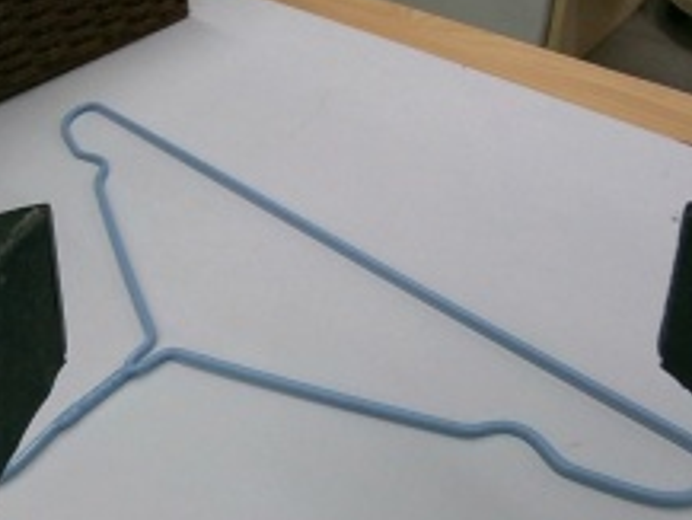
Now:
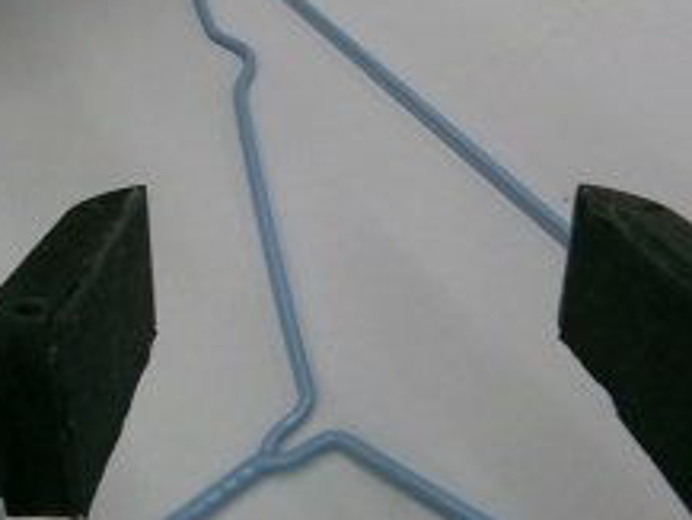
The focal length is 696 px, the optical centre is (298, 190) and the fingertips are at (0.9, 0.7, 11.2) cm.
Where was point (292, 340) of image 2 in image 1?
[139, 307]
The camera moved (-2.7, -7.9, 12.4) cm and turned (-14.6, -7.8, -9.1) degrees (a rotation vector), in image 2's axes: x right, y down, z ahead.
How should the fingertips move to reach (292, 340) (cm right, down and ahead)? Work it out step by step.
Match in image 1: (139, 307)
Lens distortion: small
Without the rotation = (139, 307) rotated by (14.6, 7.8, 9.1) degrees = (235, 110)
Disparity in y = 110 - 340 = -230 px
Pixels from centre = 110 - 190 = -80 px
Depth = (focal length * move down - pixels from centre * move ahead) / disparity = (696 * (-7.9) - (-80) * 12.4) / (-230) = (-5498.4 - (-992)) / (-230) = -4506.4 / (-230) = 19.6 cm
Right of the camera = (x - centre x) * depth / focal length = (292 - 298) * 19.6 / 696 = -0.2 cm
Down from the camera = (y - centre y) * depth / focal length = (340 - 190) * 19.6 / 696 = 4.2 cm
From the fingertips = (right, down, depth) - fingertips = (-0.2, 4.2, 19.6) - (0.9, 0.7, 11.2) = (-1.1, 3.5, 8.4) cm
Between the fingers? no
